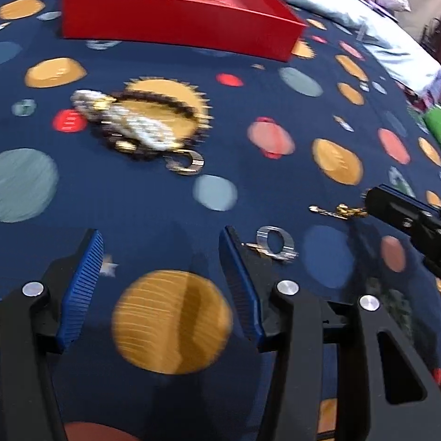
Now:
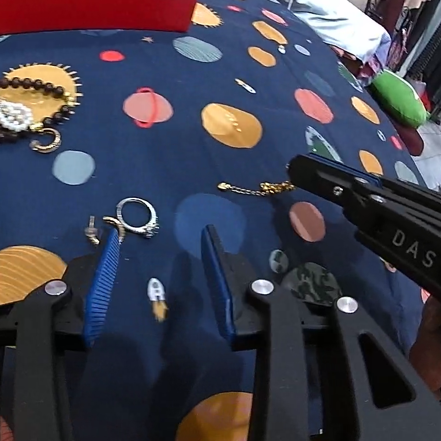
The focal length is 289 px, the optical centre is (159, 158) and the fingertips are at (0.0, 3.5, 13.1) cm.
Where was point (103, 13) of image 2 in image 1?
[216, 34]
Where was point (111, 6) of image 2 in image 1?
[226, 29]
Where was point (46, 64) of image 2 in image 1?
[168, 79]
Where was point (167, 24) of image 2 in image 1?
[273, 52]
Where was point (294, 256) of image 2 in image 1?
[384, 283]
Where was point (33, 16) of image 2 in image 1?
[147, 26]
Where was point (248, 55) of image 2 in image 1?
[339, 91]
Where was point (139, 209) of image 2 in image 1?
[276, 237]
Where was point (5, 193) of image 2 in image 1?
[148, 214]
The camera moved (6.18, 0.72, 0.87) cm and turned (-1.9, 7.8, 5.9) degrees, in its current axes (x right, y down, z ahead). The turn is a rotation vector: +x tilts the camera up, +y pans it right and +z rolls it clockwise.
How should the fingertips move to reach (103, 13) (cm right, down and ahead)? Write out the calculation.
Match in image 1: (216, 34)
Lens distortion: too large to triangulate
Estimated depth ≈ 24.7 cm
Right of the camera ≈ -5.4 cm
Down from the camera ≈ -13.8 cm
Offset = (right, down, depth) − fingertips = (-5.4, -13.8, 24.7) − (0.0, 3.5, 13.1) = (-5.4, -17.3, 11.6) cm
Would the fingertips close on that exact spot? no
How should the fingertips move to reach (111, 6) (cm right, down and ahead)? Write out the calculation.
Match in image 1: (226, 29)
Lens distortion: too large to triangulate
Estimated depth ≈ 24.3 cm
Right of the camera ≈ -4.6 cm
Down from the camera ≈ -14.3 cm
Offset = (right, down, depth) − fingertips = (-4.6, -14.3, 24.3) − (0.0, 3.5, 13.1) = (-4.6, -17.8, 11.2) cm
Would the fingertips close on that exact spot? no
